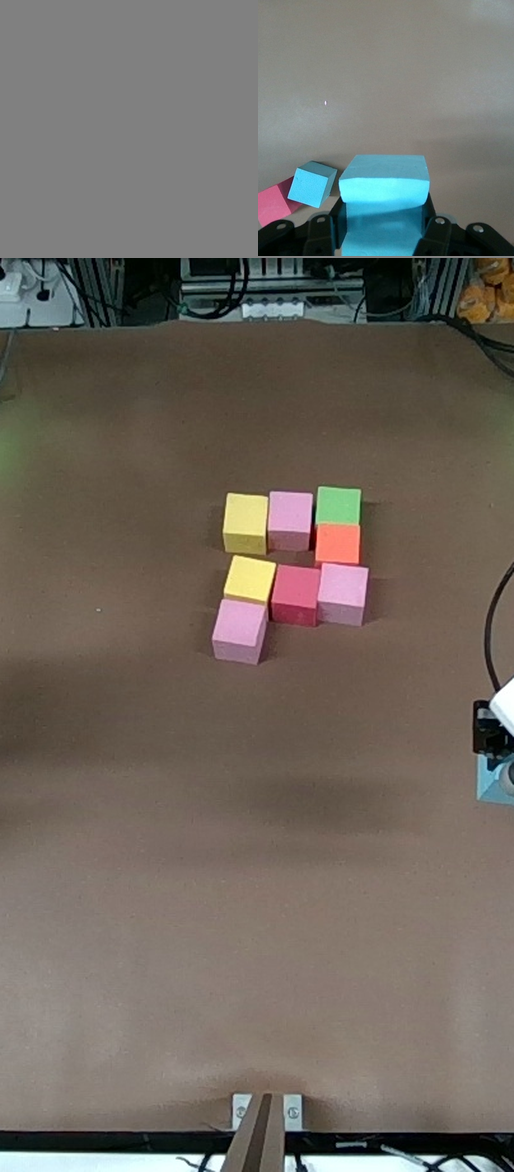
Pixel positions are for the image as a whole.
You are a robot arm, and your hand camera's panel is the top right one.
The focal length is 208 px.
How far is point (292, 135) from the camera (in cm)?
42.2
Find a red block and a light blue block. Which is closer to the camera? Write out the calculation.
Red block: at (269, 206), depth ≈ 36.9 cm
Light blue block: at (384, 210), depth ≈ 13.9 cm
Comparison: 13.9 < 36.9
Closer: light blue block
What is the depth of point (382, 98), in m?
0.420
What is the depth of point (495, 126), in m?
0.428
